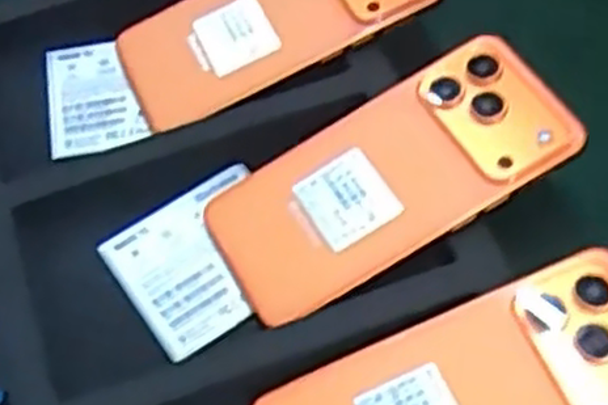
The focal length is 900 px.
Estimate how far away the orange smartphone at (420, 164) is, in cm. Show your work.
Edges: (232, 275), (545, 84)
Actual span across the view ≈ 16.9 cm
Span in pixels = √((545 - 232)² + (275 - 84)²) = 367 px
Depth = focal length · actual span / span in pixels = 900 · 16.9 / 367 = 41.4 cm
